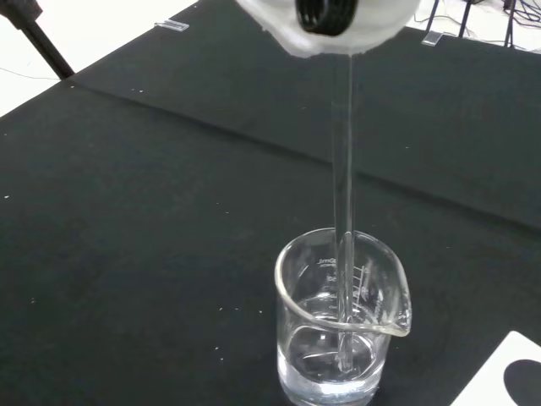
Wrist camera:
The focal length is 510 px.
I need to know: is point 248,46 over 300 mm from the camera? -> yes
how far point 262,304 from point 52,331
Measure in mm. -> approx. 144 mm
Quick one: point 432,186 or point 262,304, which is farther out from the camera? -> point 432,186
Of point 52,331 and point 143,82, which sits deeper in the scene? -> point 143,82
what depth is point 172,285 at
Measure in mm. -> approx. 383 mm
